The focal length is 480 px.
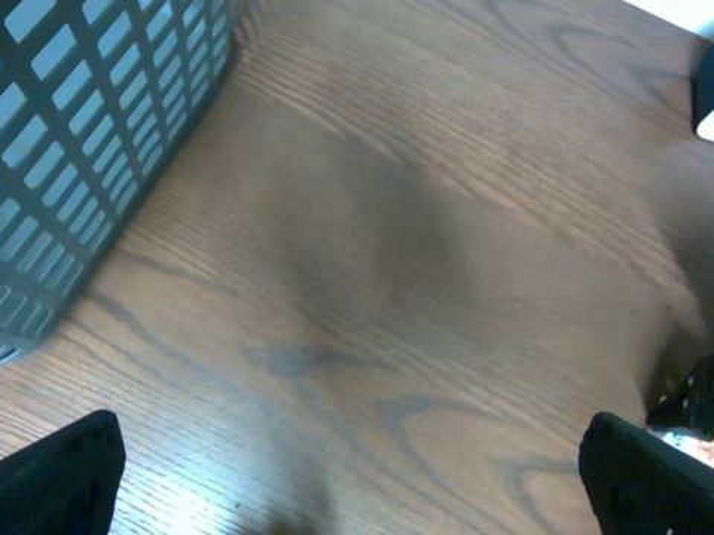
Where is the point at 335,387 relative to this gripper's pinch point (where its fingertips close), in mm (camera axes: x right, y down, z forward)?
(-15, 62, 293)

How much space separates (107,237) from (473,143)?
344 mm

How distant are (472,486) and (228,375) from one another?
0.696ft

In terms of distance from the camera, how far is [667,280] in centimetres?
47.1

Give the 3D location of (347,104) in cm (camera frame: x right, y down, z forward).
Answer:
(-1.0, -15.9, 47.2)

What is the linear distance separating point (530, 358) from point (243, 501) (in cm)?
26.2

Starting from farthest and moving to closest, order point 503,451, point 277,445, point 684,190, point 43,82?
point 684,190
point 503,451
point 277,445
point 43,82

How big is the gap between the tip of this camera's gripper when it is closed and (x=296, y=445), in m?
0.297

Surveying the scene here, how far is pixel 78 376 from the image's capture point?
360mm

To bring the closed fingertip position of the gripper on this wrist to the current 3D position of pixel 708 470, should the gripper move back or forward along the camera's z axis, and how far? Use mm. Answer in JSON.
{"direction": "back", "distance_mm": 25}

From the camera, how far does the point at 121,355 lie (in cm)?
36.9

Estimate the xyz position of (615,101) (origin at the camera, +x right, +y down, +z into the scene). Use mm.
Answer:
(282, -182, 530)

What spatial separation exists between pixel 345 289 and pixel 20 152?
0.256 metres

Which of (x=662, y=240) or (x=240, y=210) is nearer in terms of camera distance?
(x=240, y=210)

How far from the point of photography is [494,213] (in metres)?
0.462

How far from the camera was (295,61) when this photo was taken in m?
0.478

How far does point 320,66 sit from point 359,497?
395 millimetres

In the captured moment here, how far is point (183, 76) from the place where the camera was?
34.4cm

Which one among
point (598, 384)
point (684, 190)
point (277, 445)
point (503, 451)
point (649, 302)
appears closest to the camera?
point (277, 445)

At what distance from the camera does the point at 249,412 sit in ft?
1.220

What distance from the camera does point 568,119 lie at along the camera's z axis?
0.512m

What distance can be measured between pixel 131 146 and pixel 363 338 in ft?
0.744

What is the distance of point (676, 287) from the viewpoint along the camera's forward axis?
47.0 cm

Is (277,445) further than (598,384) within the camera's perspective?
No

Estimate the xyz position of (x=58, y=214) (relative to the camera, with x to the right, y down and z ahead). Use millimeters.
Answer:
(-173, -31, 276)

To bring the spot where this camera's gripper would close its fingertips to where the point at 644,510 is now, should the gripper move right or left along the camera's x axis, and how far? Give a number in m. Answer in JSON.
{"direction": "right", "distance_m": 0.050}

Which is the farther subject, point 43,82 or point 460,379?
point 460,379
